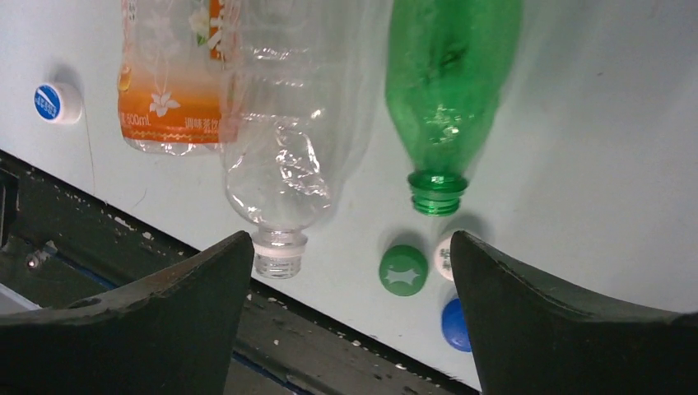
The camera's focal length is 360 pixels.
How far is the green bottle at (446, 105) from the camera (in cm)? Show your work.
Actual size ≈ 5.5 cm
Edges: (386, 101), (497, 109)
Size in the image = √((497 − 386)² + (109 − 101)²) = 111 px
Distance = focal length × actual size / size in the image = 360 × 5.5 / 111 = 17.8 cm
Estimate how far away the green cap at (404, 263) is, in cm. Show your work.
Actual size ≈ 3.2 cm
Edges: (396, 295), (410, 245)
Size in the image = √((410 − 396)² + (295 − 245)²) = 52 px
Distance = focal length × actual size / size in the image = 360 × 3.2 / 52 = 22.2 cm
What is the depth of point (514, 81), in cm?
18.8
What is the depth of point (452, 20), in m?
0.154
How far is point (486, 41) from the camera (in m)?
0.160
